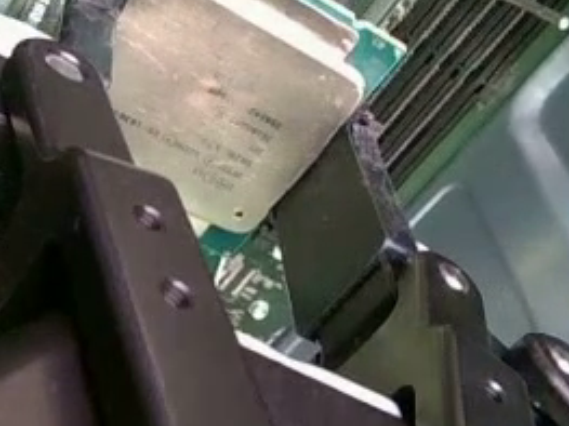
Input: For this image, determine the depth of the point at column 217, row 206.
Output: 160 millimetres
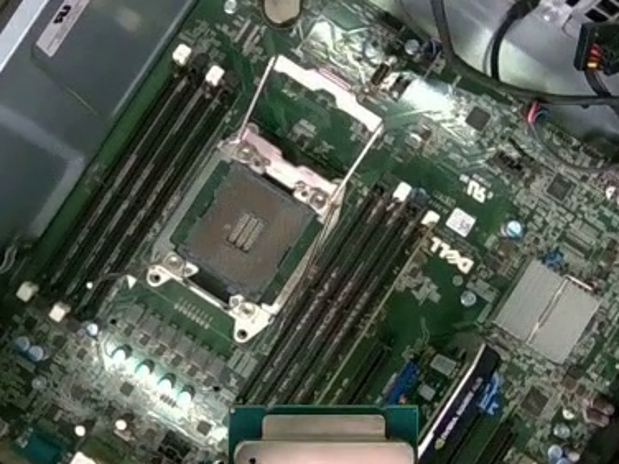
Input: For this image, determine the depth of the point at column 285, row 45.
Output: 360 millimetres
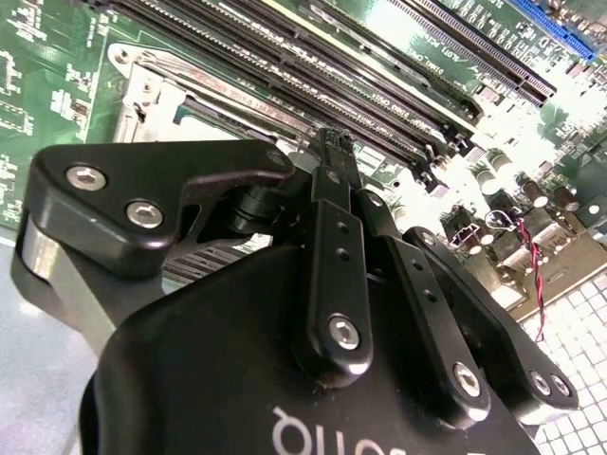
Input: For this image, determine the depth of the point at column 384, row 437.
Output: 63 millimetres
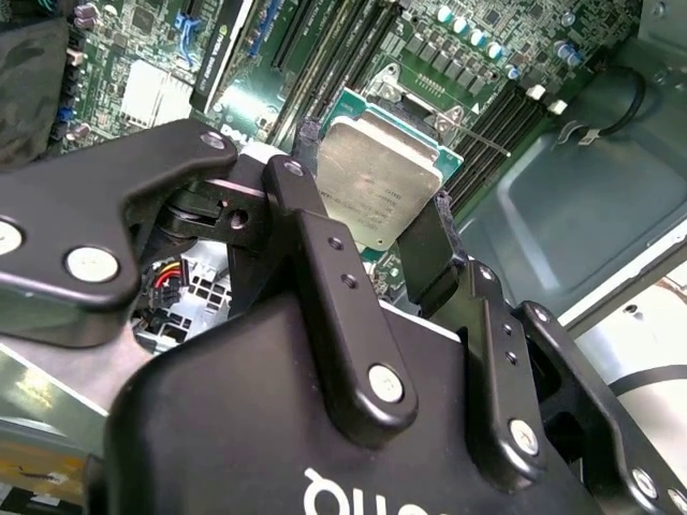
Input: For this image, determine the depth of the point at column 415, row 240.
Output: 152 millimetres
